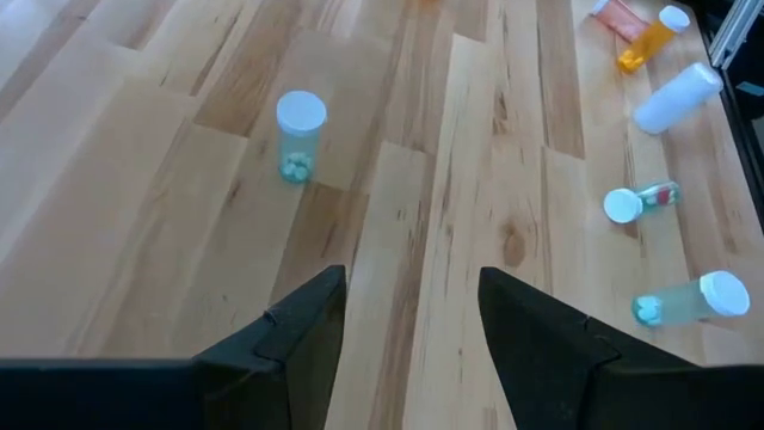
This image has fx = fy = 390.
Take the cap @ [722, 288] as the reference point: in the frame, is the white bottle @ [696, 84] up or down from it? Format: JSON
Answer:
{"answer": "up"}
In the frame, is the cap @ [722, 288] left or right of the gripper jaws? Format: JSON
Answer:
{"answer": "right"}
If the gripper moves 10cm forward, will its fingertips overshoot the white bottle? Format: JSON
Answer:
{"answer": false}
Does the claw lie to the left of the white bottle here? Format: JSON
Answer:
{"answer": true}
